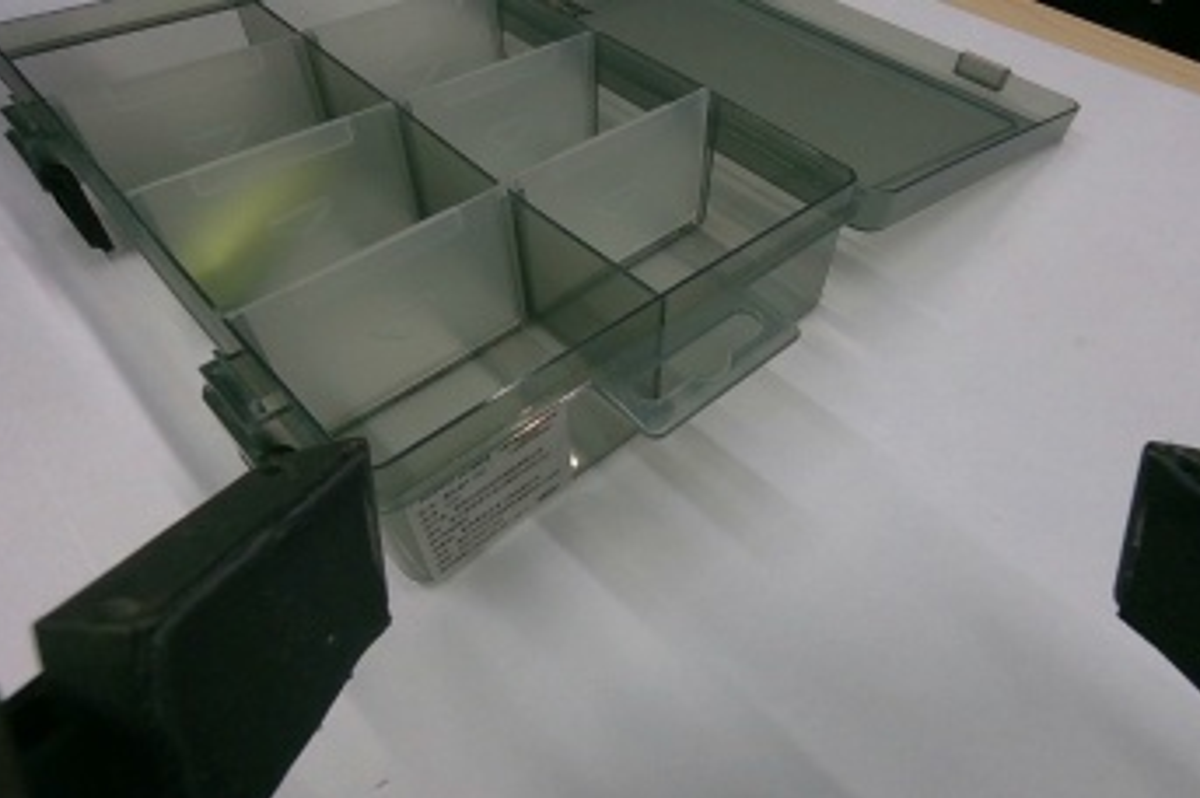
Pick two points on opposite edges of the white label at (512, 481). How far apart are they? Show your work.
Physical size ≈ 3.4 cm
Edges: (421, 544), (568, 443)
Size in pixels = sqrt((568 - 421)^2 + (544 - 443)^2) = 178 px
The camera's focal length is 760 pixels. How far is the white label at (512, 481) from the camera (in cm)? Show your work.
Depth = focal length * physical size / size in pixels = 760 * 3.4 / 178 = 14.5 cm
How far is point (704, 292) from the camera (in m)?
0.154
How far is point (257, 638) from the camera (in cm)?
6.5
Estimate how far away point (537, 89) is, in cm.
21.7
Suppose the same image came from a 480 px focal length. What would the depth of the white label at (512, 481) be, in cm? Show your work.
Depth = focal length * physical size / size in pixels = 480 * 3.4 / 178 = 9.2 cm
